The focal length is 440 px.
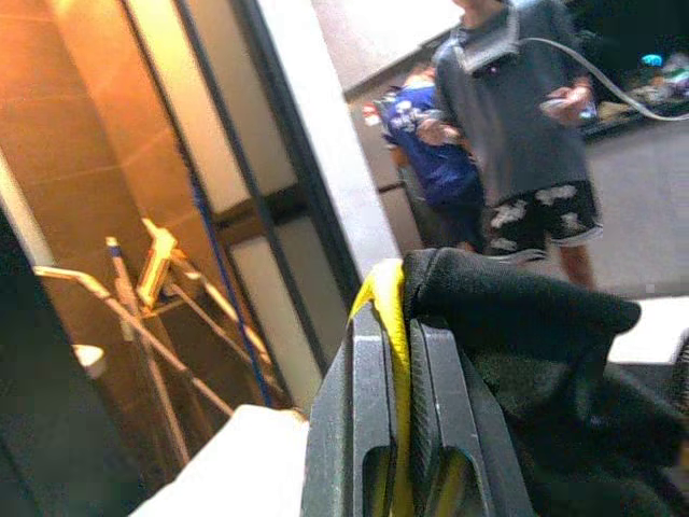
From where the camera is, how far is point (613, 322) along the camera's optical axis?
9.7cm

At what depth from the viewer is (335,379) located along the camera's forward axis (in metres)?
0.076

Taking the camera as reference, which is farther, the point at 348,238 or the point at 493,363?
the point at 348,238

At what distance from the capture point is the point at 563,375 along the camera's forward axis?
97mm

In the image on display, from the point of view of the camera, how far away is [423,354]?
0.259 ft

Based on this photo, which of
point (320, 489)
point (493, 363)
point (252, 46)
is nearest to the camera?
point (320, 489)

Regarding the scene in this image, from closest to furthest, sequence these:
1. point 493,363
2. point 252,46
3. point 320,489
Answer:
point 320,489
point 493,363
point 252,46

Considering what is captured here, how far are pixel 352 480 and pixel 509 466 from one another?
0.076ft

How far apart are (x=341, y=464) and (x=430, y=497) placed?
19 mm

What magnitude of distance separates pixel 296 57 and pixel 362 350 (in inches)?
45.07

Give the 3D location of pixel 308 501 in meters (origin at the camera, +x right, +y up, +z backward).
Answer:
(-0.005, -0.035, -0.061)

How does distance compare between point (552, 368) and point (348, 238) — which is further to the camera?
point (348, 238)

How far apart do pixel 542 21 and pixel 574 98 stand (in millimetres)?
239

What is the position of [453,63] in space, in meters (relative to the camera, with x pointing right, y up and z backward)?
(0.338, 0.589, -1.341)

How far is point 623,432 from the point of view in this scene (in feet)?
0.339

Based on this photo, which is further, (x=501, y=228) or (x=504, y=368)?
(x=501, y=228)

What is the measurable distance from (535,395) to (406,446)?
1.45 inches

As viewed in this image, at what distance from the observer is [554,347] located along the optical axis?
96mm

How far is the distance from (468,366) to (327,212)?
3.379 feet

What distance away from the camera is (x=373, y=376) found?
0.074 metres

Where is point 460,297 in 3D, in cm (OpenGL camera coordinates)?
(2.4, -0.9, -9.1)

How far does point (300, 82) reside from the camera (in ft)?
3.608

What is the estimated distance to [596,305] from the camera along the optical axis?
9.6cm
